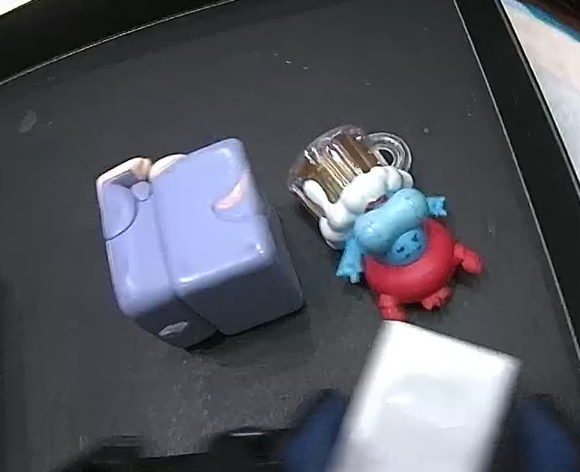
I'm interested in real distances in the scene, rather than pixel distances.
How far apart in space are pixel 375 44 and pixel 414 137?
0.042m

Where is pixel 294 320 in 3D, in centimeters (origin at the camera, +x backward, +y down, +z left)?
(-16.2, 2.3, -0.1)

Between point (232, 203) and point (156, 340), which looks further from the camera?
point (156, 340)

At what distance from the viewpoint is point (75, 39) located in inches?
8.82

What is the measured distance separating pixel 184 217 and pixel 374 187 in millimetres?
50

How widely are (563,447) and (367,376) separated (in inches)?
1.86

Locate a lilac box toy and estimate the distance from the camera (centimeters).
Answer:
(197,238), 13.5 centimeters

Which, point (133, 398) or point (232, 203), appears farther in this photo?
point (133, 398)

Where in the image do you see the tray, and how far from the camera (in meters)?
(479, 7), 0.175 meters

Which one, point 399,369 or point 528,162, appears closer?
point 399,369

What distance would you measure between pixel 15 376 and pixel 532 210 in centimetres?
17.1

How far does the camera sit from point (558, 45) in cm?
17.2

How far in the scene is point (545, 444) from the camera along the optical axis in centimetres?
9.2

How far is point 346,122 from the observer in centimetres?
18.4

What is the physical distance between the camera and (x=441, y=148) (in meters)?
0.173

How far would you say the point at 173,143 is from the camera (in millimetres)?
196

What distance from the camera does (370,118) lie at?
0.600ft

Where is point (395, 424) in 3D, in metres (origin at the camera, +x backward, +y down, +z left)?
(-0.117, 0.039, -0.021)

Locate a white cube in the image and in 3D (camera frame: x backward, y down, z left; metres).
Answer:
(425, 422), at (-0.115, 0.039, -0.027)

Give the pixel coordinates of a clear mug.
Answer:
(336, 161)

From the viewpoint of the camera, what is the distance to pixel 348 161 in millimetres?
157
